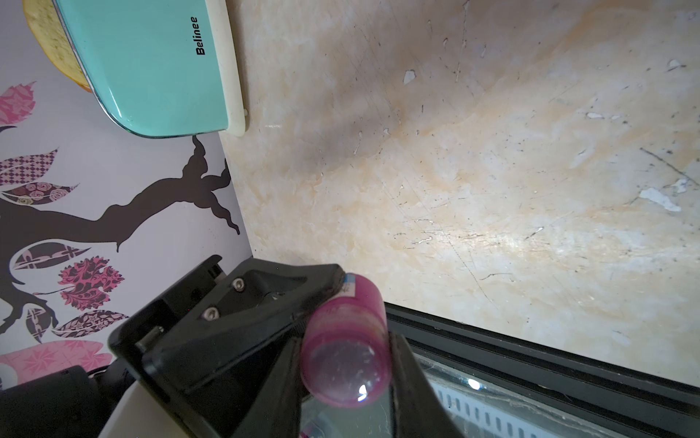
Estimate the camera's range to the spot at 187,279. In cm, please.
about 13.2 centimeters
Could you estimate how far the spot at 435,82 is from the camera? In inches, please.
about 9.2 inches
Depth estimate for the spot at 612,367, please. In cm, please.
about 20.8 centimeters
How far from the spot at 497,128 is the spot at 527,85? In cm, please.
about 3.4 centimeters
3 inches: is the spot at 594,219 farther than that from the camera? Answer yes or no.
yes
